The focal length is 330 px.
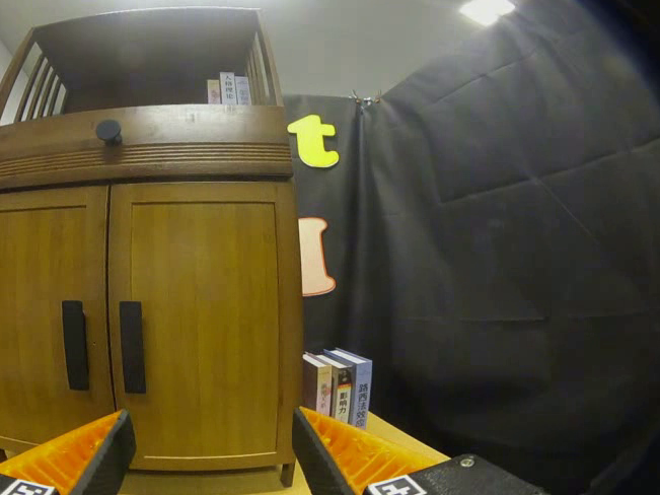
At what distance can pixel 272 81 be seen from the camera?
1.763 ft

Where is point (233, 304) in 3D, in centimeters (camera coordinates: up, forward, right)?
(-8.9, 42.2, -12.9)

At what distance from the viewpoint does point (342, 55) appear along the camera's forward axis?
151.3 cm

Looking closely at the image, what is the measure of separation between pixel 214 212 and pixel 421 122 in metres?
0.91

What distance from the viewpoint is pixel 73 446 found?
72mm

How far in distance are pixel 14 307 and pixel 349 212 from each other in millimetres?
1132

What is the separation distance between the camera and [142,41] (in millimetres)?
562

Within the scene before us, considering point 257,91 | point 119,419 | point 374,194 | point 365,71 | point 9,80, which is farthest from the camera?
point 365,71

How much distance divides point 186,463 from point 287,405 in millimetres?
195

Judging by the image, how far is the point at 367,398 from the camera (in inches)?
22.65

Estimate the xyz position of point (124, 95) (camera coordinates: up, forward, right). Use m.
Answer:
(0.524, 0.707, -0.541)

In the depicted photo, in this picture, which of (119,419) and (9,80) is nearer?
(119,419)

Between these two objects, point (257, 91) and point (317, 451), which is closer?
point (317, 451)

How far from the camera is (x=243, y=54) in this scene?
0.71 m

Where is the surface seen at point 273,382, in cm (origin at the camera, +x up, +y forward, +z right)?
(-22.1, 42.8, -7.0)

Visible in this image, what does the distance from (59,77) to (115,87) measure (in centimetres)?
18.3

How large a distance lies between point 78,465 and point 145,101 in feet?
3.16

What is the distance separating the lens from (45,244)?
0.32 meters

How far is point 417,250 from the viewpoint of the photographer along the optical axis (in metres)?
1.01

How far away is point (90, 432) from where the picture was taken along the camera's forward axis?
8.7 cm

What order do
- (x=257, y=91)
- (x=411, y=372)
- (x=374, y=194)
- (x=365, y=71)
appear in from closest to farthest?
1. (x=257, y=91)
2. (x=411, y=372)
3. (x=374, y=194)
4. (x=365, y=71)

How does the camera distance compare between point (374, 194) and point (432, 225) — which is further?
point (374, 194)

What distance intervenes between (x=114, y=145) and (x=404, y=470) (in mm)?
523
